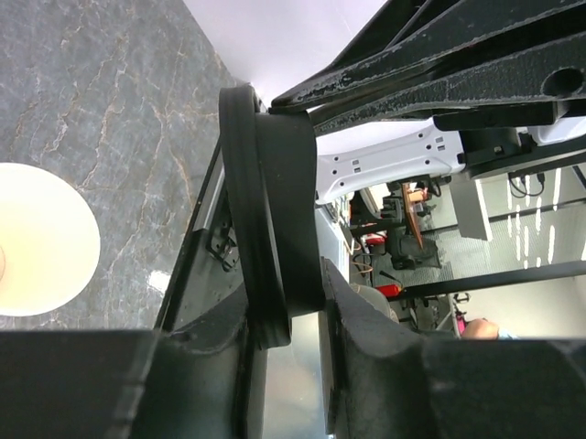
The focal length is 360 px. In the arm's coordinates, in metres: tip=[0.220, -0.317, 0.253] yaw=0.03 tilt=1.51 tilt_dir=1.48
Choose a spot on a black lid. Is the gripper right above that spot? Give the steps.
Black lid: at (270, 209)
Going straight down, the gripper lands: left of the image
Offset right in the image ≈ -0.053 m, after correcting for the viewing angle (in raw pixels, the point is right of the landing spot)
Offset up in the image ≈ -0.011 m
Image right, in the arm's axes = (cos(yaw), sin(yaw)) = (cos(0.03), sin(0.03)) = (1.000, 0.030)
Image up, in the arm's axes = (-sin(yaw), cos(yaw)) = (-0.030, 1.000)
Move = offset right × image right + offset up × image up = -0.053 × (1.000, 0.030) + (-0.011) × (-0.030, 1.000) = (-0.053, -0.013) m
Target = tip + move = (0.220, -0.317) + (-0.053, -0.013) = (0.167, -0.330) m
Length of the move = √((-0.053)² + (-0.013)²) = 0.055 m
Lined up (within 0.02 m)? 0.055 ≥ 0.02, so no
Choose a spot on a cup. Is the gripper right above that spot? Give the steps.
Cup: at (41, 237)
Going straight down, the gripper lands: left of the image
Offset right in the image ≈ -0.017 m, after correcting for the viewing angle (in raw pixels, the point is right of the landing spot)
Offset up in the image ≈ 0.056 m
Image right, in the arm's axes = (cos(yaw), sin(yaw)) = (cos(0.03), sin(0.03)) = (1.000, 0.030)
Image up, in the arm's axes = (-sin(yaw), cos(yaw)) = (-0.030, 1.000)
Move = offset right × image right + offset up × image up = -0.017 × (1.000, 0.030) + 0.056 × (-0.030, 1.000) = (-0.019, 0.055) m
Target = tip + move = (0.220, -0.317) + (-0.019, 0.055) = (0.201, -0.262) m
Length of the move = √((-0.019)² + 0.055²) = 0.058 m
Lined up (within 0.02 m)? 0.058 ≥ 0.02, so no
